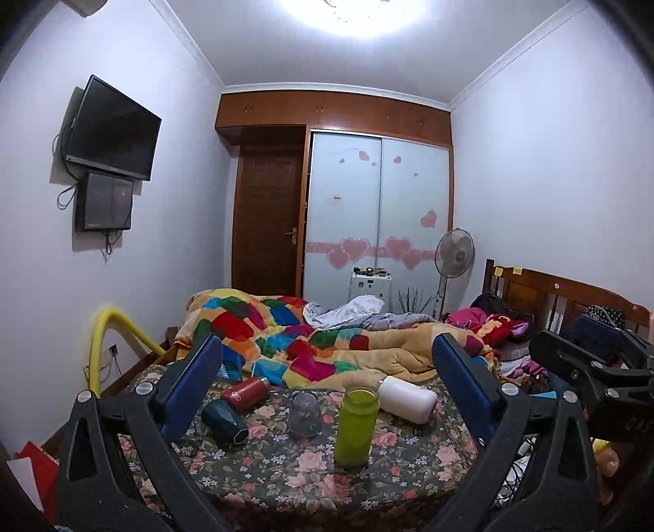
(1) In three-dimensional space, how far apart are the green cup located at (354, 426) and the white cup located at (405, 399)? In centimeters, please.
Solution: ~19.3 centimeters
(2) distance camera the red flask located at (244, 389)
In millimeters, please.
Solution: ~498 millimeters
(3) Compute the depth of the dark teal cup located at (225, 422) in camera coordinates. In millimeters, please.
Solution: ~380 millimeters
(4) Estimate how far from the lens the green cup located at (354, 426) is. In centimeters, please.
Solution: ~32.4 centimeters
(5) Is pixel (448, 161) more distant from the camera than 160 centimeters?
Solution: yes
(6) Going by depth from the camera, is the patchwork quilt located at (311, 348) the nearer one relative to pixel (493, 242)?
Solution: yes
